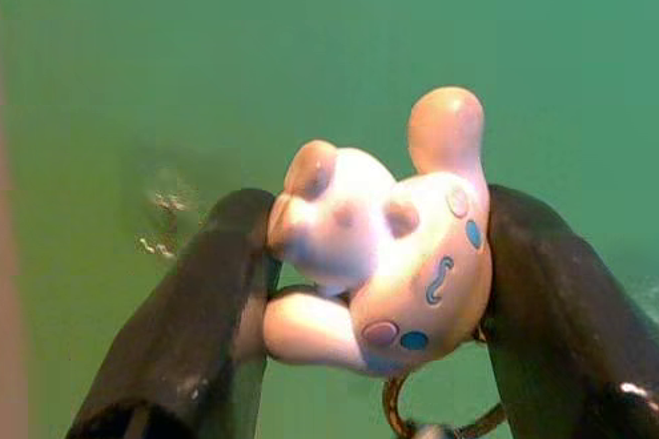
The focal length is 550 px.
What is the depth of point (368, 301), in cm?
8.2
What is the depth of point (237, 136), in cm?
22.6
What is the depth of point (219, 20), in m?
0.213
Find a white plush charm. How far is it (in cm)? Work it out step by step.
Position in the image: (396, 256)
Edges: (268, 232), (486, 232)
Apparent size = 486 − 268 = 218 px
Physical size ≈ 3.4 cm
Distance from the camera = focal length × physical size ÷ apparent size = 550 × 3.4 ÷ 218 = 8.6 cm
